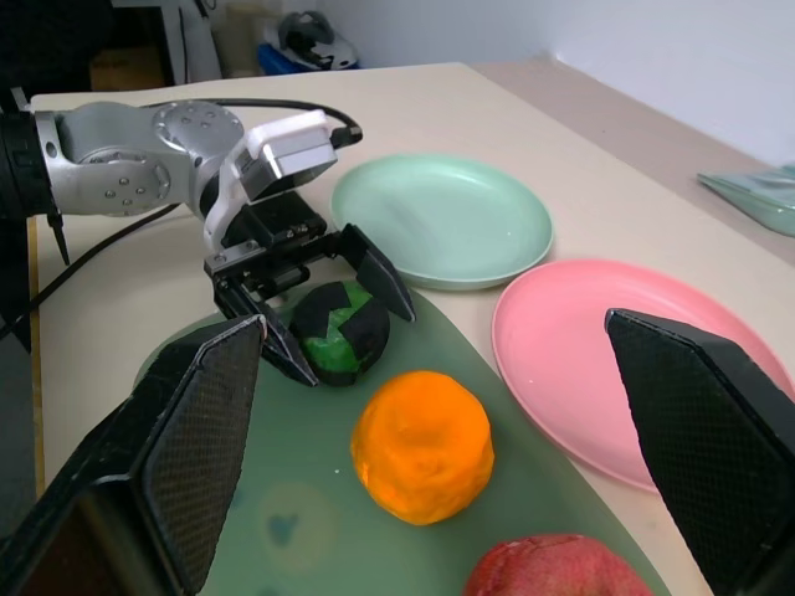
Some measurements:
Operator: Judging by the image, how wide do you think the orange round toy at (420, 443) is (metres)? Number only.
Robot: 0.067
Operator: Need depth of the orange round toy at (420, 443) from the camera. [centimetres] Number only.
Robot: 22.2
